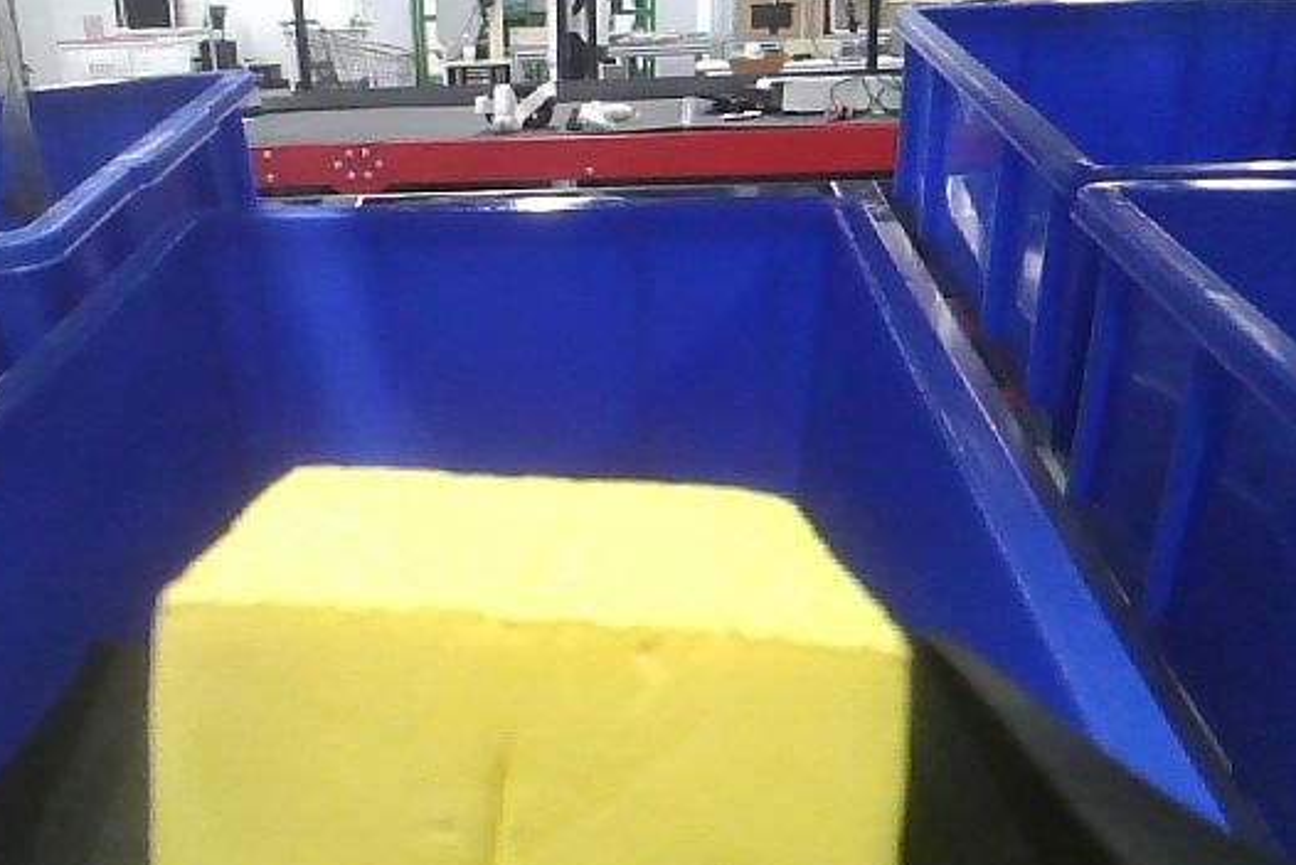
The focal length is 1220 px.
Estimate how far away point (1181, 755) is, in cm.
25.0
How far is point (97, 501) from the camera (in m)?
0.495
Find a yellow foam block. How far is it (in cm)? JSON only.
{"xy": [513, 747], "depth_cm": 7.9}
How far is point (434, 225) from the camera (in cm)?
62.5
